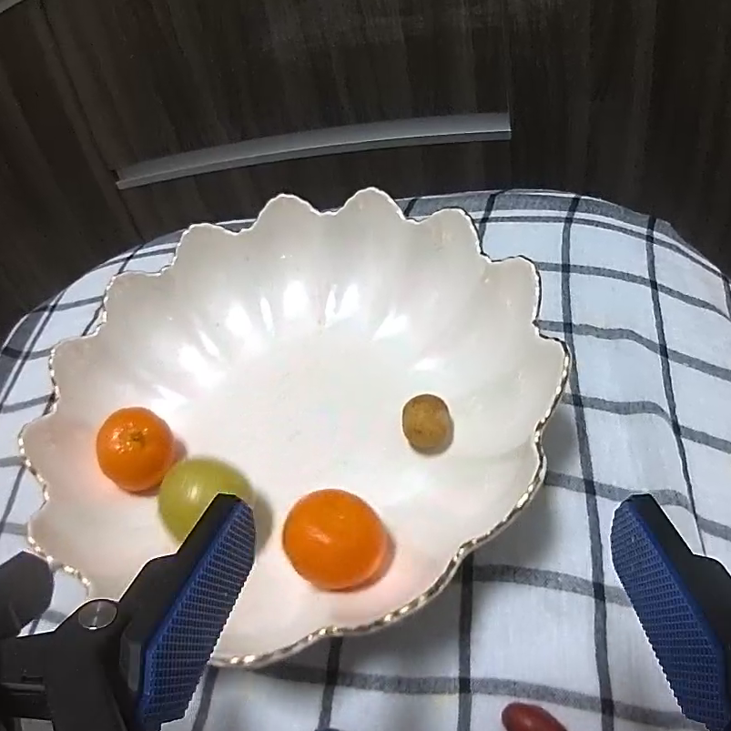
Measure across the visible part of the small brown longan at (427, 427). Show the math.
Real size ≈ 3.0 cm
Edge pixels: (427, 394), (427, 453)
Apparent size = 453 − 394 = 59 px
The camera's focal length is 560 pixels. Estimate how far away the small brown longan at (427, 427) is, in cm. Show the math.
Depth = focal length × real size / apparent size = 560 × 3.0 / 59 = 28.5 cm
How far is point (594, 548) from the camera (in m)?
0.24
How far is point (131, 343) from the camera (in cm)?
32.0
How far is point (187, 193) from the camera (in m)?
0.75
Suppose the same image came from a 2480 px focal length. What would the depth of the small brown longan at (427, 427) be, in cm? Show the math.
Depth = focal length × real size / apparent size = 2480 × 3.0 / 59 = 126.1 cm
